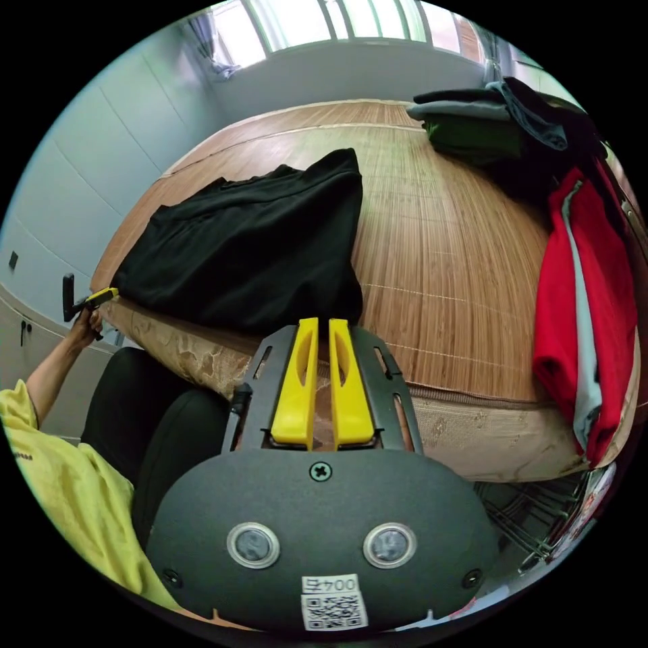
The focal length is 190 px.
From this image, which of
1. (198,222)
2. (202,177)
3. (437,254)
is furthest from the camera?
(202,177)

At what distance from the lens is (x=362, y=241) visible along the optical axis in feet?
0.856

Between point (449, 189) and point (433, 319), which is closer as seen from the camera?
point (433, 319)

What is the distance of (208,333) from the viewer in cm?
25.5

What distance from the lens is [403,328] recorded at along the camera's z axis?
0.673 ft

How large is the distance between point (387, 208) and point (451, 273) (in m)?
0.161

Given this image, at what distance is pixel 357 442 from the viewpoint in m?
0.060

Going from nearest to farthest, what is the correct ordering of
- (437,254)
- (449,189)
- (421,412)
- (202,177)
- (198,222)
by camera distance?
1. (421,412)
2. (437,254)
3. (449,189)
4. (198,222)
5. (202,177)

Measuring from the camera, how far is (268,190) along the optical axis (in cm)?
31.9

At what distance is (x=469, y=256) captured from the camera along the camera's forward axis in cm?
21.7

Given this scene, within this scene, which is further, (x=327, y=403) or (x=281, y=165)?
(x=281, y=165)

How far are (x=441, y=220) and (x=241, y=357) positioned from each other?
37.3cm

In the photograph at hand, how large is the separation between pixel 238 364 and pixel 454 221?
1.322 ft

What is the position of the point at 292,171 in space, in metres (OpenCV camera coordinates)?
(-0.067, -0.360, 0.338)

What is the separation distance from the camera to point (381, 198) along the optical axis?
28.9 centimetres

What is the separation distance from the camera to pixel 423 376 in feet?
0.597

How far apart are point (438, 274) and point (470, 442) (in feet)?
0.698

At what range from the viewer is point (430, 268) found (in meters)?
0.223

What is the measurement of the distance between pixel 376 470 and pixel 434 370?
0.568ft

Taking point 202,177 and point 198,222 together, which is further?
point 202,177

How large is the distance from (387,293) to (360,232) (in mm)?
116

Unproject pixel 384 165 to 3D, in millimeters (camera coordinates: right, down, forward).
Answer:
(146, -381, 327)

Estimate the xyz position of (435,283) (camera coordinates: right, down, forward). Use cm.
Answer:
(14.7, -5.9, 21.4)
